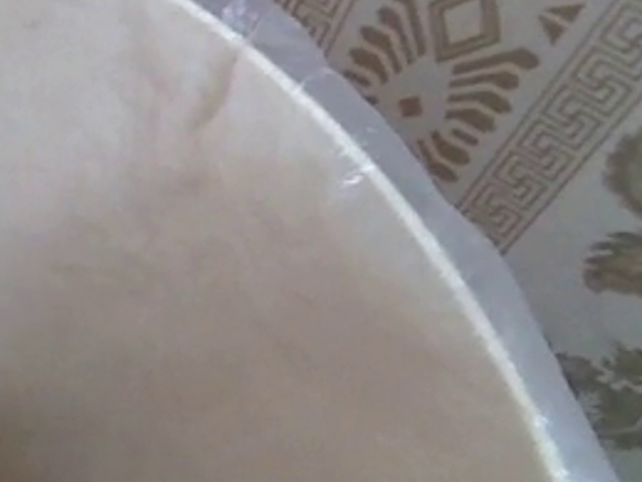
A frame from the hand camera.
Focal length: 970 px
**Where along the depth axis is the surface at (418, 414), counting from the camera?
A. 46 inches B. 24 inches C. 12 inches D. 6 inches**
D

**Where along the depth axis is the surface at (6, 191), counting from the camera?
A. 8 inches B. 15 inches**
A

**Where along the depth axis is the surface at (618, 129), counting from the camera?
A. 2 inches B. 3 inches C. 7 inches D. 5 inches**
C

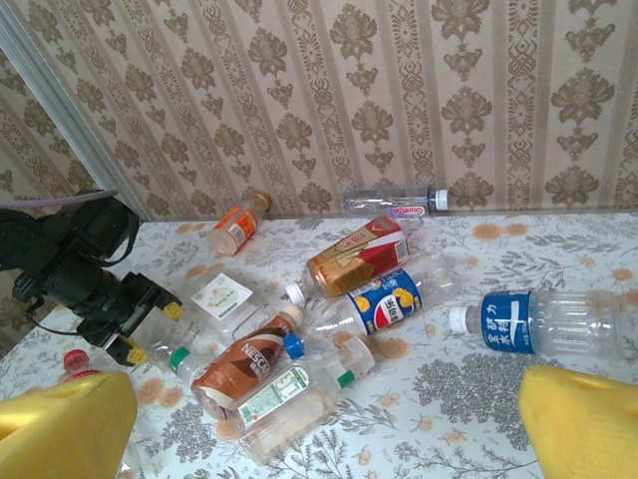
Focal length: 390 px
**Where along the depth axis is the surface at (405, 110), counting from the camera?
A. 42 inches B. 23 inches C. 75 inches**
B

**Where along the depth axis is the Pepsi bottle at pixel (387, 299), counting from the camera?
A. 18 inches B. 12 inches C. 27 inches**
A

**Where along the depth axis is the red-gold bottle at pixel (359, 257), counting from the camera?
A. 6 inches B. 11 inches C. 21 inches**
C

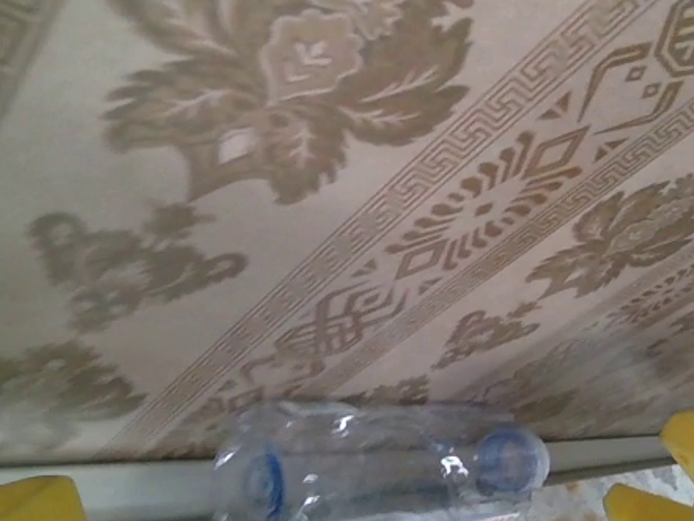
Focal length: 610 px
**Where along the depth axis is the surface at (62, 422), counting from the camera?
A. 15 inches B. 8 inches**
B

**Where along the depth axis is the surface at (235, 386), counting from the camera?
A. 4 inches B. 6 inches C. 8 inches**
C

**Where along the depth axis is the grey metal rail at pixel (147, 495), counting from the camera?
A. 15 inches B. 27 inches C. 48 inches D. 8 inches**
D

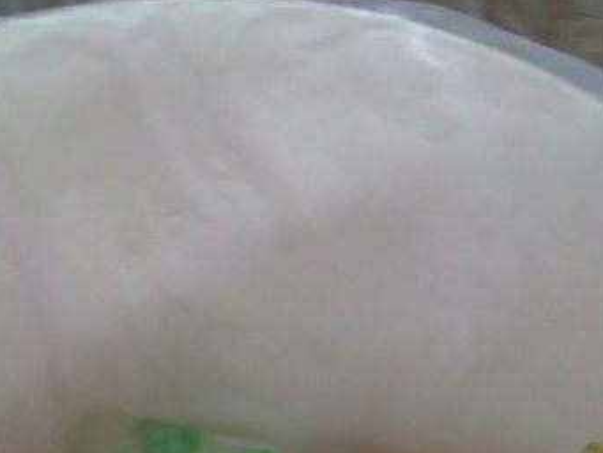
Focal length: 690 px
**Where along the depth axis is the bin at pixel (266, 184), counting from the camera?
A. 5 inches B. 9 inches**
B

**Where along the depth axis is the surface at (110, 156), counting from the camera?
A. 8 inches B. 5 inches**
A

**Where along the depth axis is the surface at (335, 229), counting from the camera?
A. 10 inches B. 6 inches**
A

